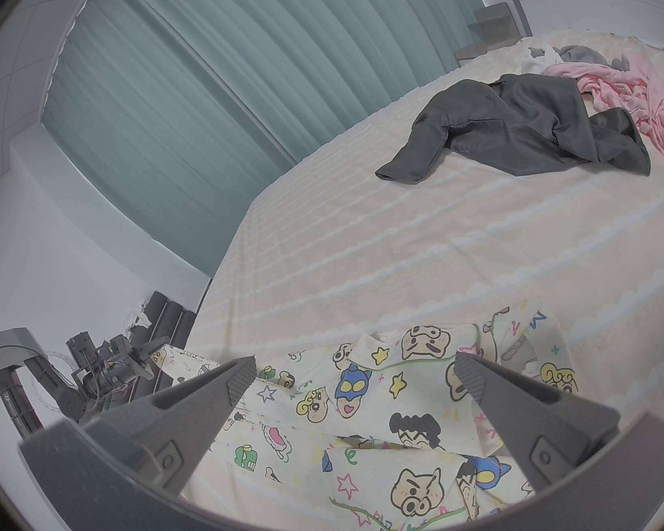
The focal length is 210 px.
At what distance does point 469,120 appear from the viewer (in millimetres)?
275

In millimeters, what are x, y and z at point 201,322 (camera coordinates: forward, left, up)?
(699, 483, -213)

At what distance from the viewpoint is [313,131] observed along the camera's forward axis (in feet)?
4.031

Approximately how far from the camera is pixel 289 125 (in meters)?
1.195

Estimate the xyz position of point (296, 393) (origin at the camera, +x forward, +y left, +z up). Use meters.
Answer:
(0.239, 0.046, -0.160)

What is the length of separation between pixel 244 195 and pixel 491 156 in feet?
5.515

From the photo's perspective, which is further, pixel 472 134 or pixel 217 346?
pixel 217 346

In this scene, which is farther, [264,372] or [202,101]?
[202,101]

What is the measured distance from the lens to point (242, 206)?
1657 mm

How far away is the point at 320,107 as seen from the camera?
1.112m

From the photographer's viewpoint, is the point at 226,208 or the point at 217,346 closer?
the point at 217,346

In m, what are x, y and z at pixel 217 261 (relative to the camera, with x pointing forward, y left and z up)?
(2.069, 1.198, 0.031)

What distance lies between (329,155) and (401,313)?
84.4 cm

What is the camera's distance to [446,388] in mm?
132

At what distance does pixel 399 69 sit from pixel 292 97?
0.689 m

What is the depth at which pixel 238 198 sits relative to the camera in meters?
1.598

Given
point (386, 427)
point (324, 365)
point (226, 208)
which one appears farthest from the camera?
point (226, 208)

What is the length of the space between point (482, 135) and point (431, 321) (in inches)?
12.74

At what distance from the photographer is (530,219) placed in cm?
19.0

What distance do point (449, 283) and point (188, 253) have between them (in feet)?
7.905

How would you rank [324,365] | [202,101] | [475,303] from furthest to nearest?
[202,101]
[324,365]
[475,303]

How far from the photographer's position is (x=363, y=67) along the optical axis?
0.930 metres

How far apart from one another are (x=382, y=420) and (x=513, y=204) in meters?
0.302
